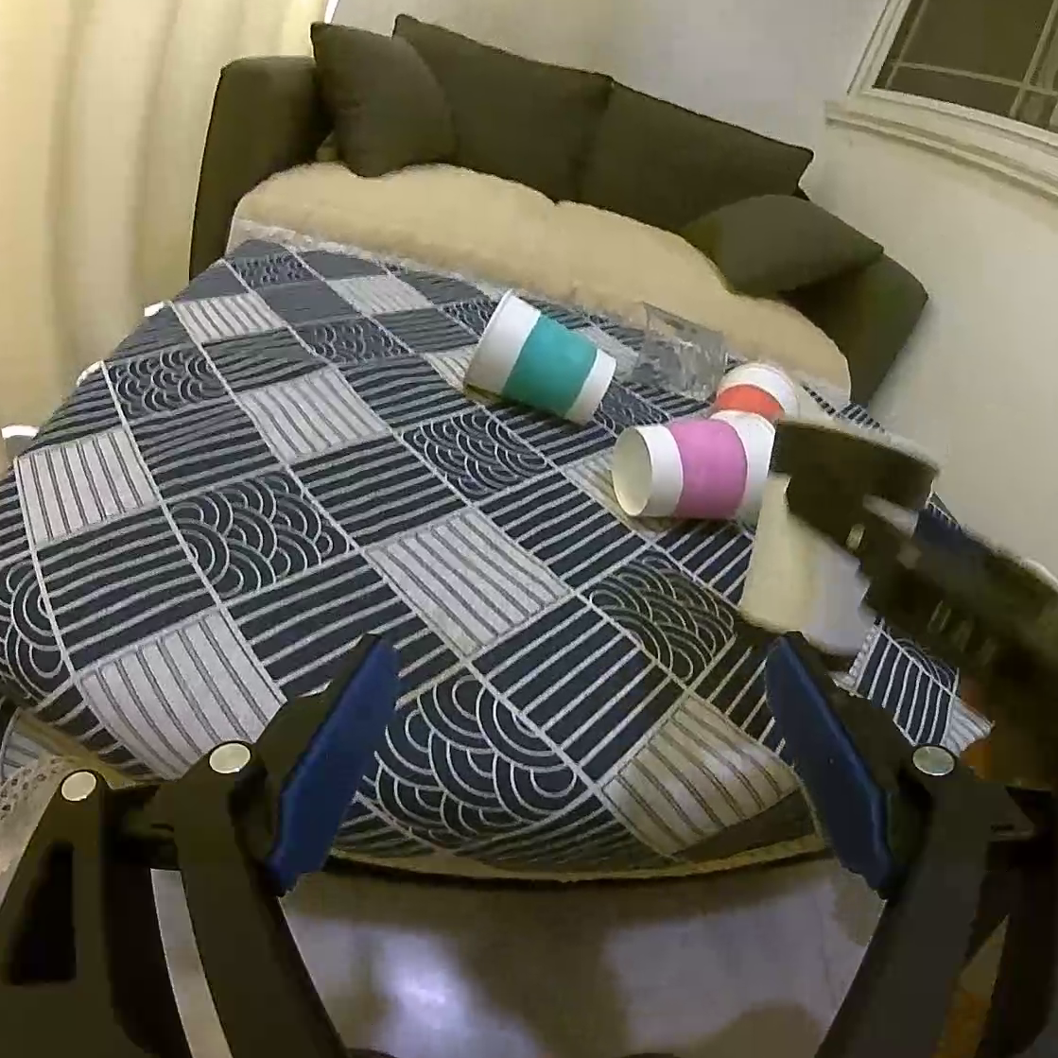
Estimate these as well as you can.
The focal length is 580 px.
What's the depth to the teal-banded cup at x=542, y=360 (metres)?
0.381 m
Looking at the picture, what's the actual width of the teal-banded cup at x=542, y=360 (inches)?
2.4 in
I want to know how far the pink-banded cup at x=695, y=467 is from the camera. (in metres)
0.337 m
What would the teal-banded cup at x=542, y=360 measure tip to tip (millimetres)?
92 mm
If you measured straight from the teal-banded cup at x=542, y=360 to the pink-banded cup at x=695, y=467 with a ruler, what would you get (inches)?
5.0 in
